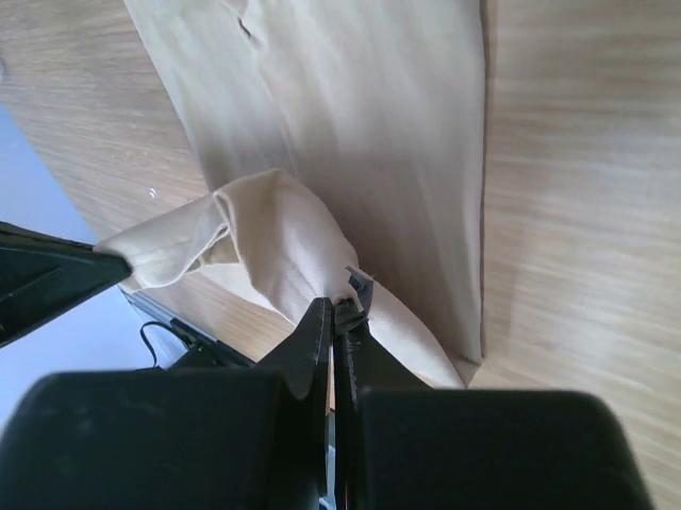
Operator: Depth of point x=219, y=57 from the viewer?
1. 35.5 cm
2. 15.4 cm
3. 23.4 cm
Robot: 3. 23.4 cm
Operator: From the camera's point of view, is point x=20, y=98 or point x=579, y=369 farther away?
1. point x=20, y=98
2. point x=579, y=369
Robot: 1. point x=20, y=98
Operator: Would you say point x=204, y=125 sits under 10 cm away from the camera?
1. Yes
2. No
Robot: 2. No
